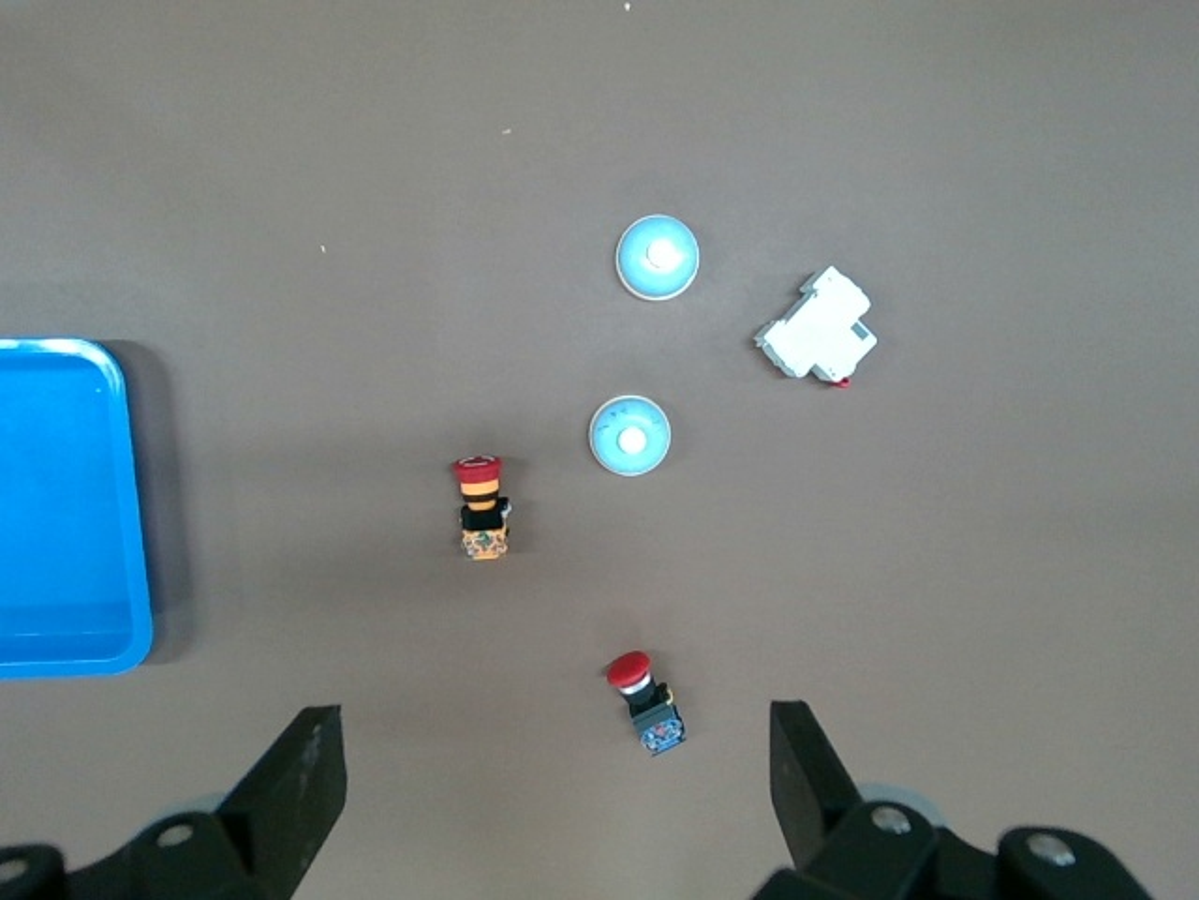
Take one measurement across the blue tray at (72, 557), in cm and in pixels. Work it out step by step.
Actual size ≈ 26.4 cm
Edge pixels: (75, 340), (75, 675)
Size in pixels = 675 - 340 = 335 px
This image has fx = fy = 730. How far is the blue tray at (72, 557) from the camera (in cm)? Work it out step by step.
Depth = focal length × actual size / size in pixels = 730 × 26.4 / 335 = 57.5 cm
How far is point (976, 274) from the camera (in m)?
0.573
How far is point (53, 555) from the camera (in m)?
0.583
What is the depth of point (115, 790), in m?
0.616
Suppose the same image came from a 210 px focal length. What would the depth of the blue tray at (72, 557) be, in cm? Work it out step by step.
Depth = focal length × actual size / size in pixels = 210 × 26.4 / 335 = 16.5 cm
